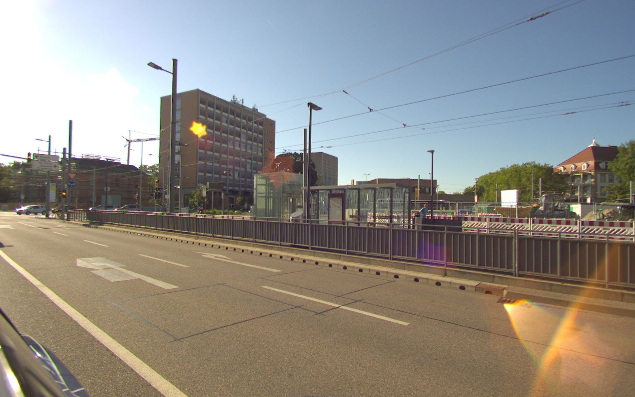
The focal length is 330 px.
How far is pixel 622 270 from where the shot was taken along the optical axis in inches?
224

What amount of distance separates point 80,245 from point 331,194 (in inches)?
589

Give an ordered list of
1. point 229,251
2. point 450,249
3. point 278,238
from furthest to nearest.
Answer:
point 229,251
point 278,238
point 450,249

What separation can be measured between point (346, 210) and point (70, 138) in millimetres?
26677

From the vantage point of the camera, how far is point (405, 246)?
27.4 feet

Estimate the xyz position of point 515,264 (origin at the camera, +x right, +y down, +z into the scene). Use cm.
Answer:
(415, 134, 674)

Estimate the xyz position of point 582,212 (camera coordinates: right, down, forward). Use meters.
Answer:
(37.35, 2.03, 45.69)

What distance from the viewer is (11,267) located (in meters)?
8.03

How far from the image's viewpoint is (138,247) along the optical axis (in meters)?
13.4

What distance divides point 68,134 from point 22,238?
18703mm

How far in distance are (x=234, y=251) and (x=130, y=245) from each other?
5318mm

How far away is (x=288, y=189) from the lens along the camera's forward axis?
27.3 meters

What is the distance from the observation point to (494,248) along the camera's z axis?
704 centimetres

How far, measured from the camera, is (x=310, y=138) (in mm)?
10833

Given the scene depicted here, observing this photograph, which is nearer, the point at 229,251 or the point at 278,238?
the point at 278,238

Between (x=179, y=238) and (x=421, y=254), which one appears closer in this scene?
(x=421, y=254)

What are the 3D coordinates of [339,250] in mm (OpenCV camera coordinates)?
(783, 1518, 9702)

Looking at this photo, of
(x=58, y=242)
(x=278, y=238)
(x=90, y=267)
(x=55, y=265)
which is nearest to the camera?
(x=55, y=265)

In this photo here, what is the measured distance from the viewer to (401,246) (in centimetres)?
844

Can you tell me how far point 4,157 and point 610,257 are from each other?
40819 mm

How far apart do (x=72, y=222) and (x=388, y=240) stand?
101 ft

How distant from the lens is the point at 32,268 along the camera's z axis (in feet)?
26.1

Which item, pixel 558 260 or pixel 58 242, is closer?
pixel 558 260
